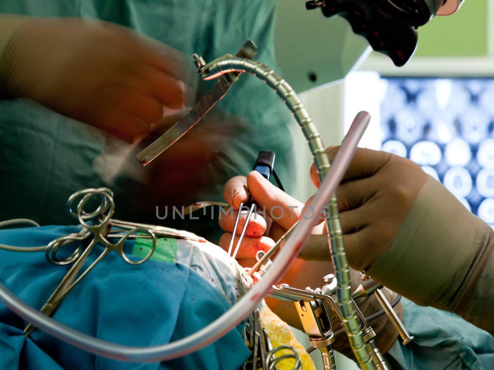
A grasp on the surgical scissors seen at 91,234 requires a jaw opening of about 7.2 centimetres.
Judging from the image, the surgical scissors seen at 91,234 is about 13.0 centimetres long.
